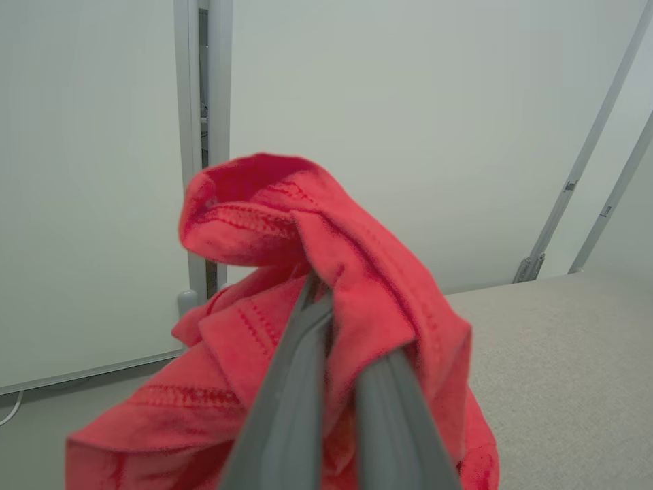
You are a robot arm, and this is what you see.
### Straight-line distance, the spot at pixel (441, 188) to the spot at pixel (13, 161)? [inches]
32.2 in

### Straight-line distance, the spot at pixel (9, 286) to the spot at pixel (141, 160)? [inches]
12.0 in

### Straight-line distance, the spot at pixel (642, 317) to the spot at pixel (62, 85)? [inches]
41.1 in

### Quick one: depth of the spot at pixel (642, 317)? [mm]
591 mm

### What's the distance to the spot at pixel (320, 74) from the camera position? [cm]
57.3 cm

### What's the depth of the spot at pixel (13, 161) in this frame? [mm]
467 mm

